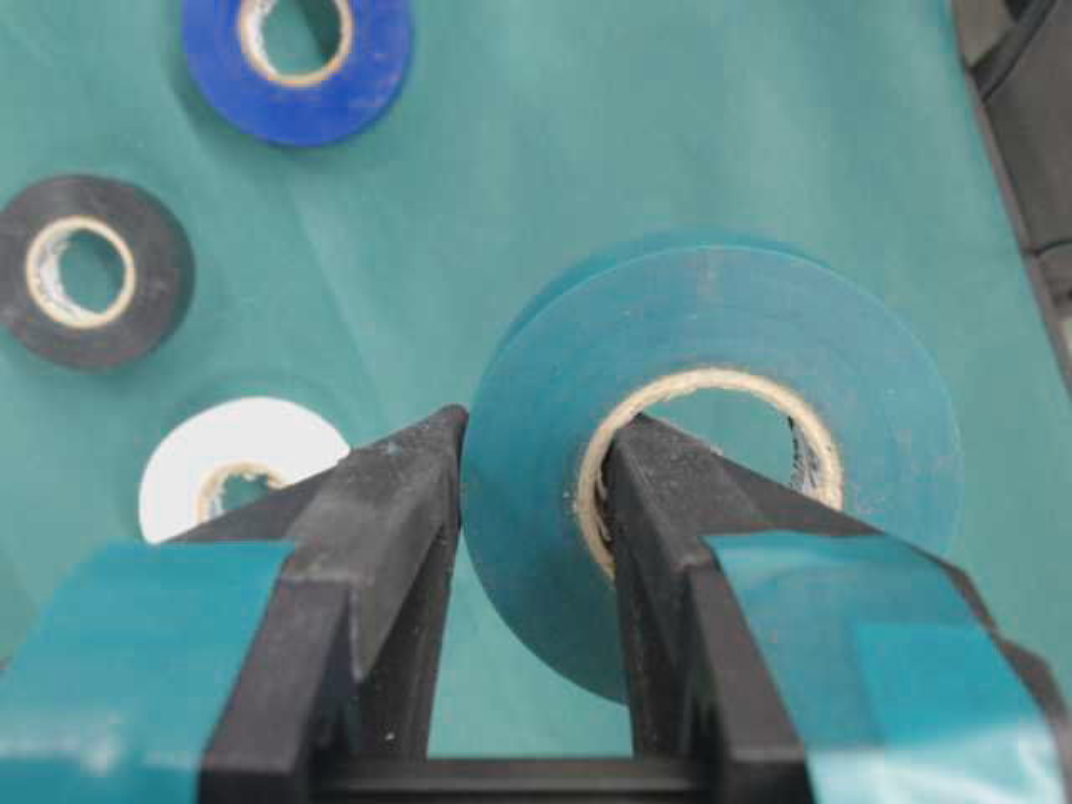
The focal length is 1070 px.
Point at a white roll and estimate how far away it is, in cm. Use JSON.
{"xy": [252, 436], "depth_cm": 37.4}
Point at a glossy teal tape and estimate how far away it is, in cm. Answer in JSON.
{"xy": [654, 309], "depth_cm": 12.9}
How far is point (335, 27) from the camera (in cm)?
36.7
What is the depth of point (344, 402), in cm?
38.9
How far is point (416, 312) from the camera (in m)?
0.384
